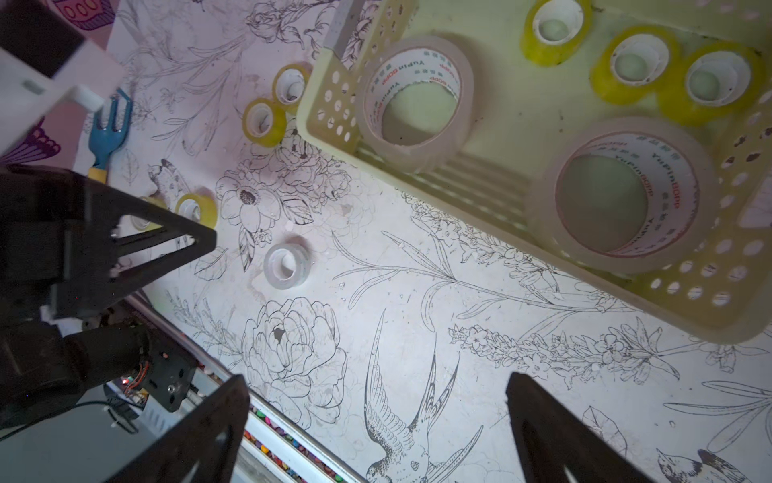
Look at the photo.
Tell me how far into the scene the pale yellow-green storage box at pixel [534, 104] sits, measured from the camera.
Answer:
Approximately 0.235 meters.
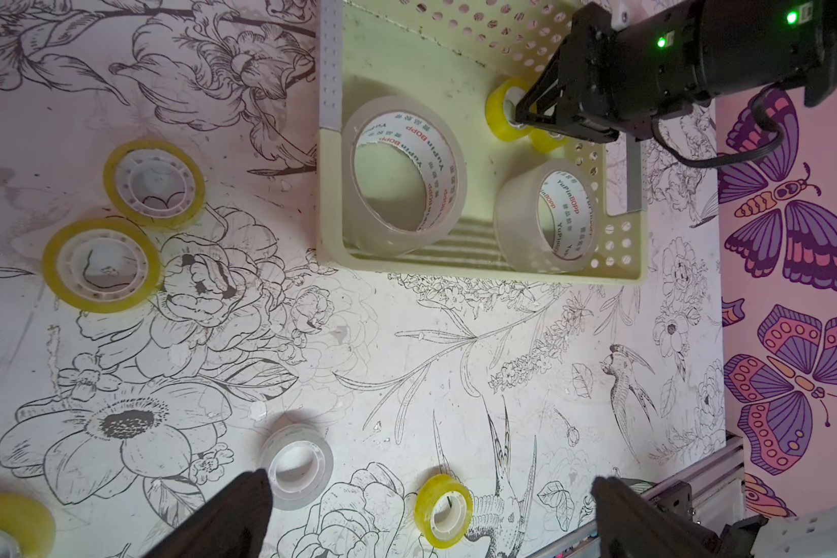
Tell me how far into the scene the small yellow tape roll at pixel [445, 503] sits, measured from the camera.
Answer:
Approximately 0.300 meters.
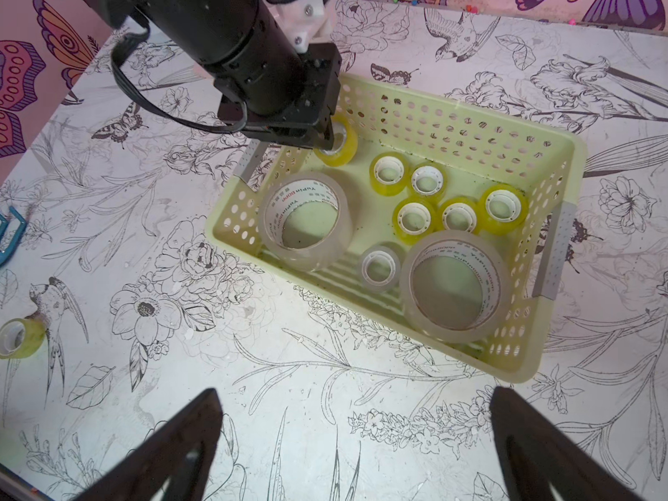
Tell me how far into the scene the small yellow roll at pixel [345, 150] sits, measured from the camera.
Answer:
Approximately 0.314 meters.
